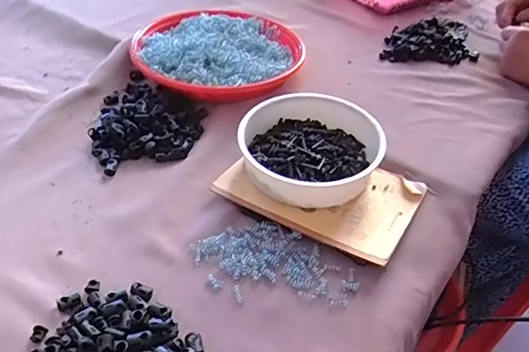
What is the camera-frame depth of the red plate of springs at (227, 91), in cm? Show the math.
Edge pixels: (128, 53), (305, 53)
Real size across the view ≈ 26.9 cm
Size in pixels = 305 − 128 = 177 px
Focal length ≈ 470 px
Distance = focal length × real size / size in pixels = 470 × 26.9 / 177 = 71.4 cm
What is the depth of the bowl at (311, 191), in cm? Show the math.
Edge pixels: (238, 145), (386, 145)
Real size across the view ≈ 17.2 cm
Size in pixels = 386 − 238 = 148 px
Distance = focal length × real size / size in pixels = 470 × 17.2 / 148 = 54.6 cm
